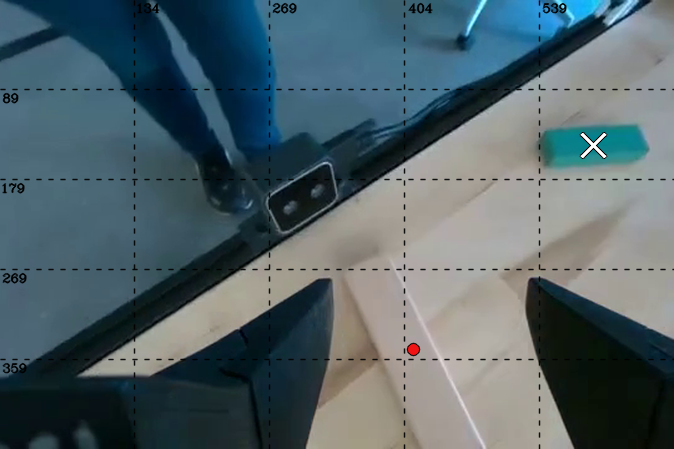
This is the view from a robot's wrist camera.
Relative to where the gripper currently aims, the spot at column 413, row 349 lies 0.1 cm left and 8.7 cm down.
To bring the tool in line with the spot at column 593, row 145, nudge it right.
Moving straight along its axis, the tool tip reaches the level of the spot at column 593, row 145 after 19.4 cm.
